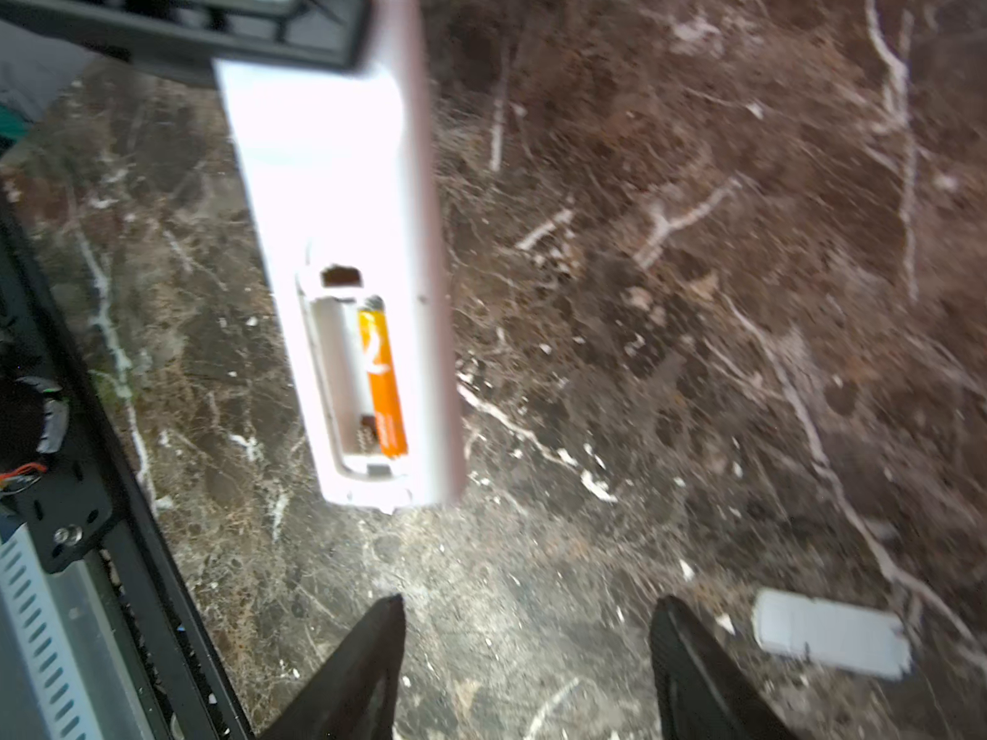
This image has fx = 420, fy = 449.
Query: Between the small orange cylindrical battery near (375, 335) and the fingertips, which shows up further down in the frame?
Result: In the frame, the fingertips appear further down.
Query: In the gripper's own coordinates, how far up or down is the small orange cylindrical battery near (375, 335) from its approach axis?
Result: The small orange cylindrical battery is 47 mm up.
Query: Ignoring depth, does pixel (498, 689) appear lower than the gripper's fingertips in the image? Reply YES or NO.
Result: YES.
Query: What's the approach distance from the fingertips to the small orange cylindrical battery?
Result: 48 mm along the approach axis.
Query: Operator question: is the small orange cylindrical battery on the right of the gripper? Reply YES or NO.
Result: NO.
